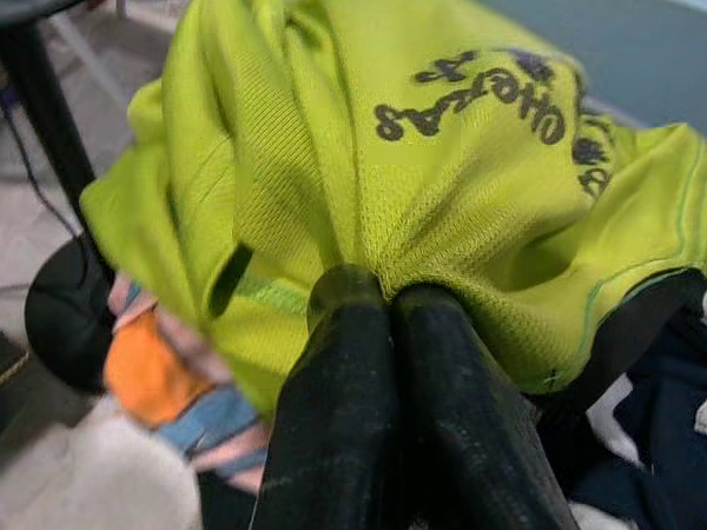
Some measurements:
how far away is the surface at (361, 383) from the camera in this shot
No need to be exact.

2 inches

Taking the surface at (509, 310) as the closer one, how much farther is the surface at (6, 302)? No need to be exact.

26 inches

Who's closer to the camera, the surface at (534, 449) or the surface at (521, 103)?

the surface at (534, 449)

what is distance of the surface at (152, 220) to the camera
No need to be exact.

5 inches

